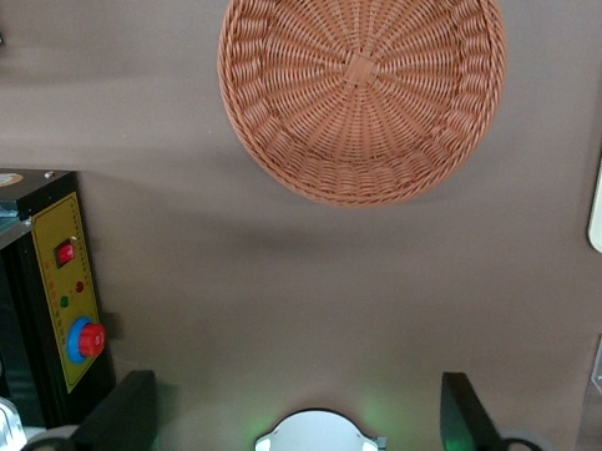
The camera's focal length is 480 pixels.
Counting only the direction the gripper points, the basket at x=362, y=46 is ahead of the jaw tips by 396 millimeters.
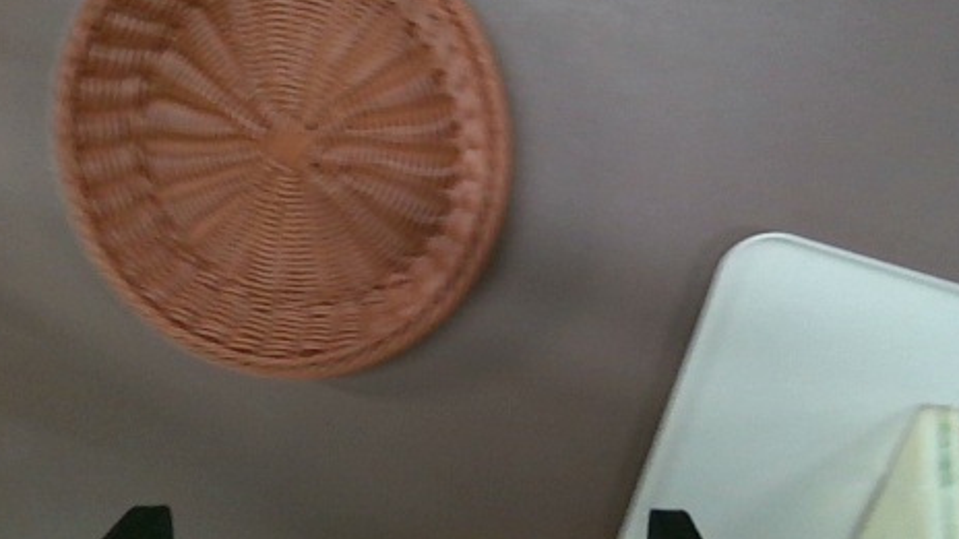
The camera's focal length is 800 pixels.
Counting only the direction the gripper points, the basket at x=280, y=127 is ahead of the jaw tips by 383 millimeters.
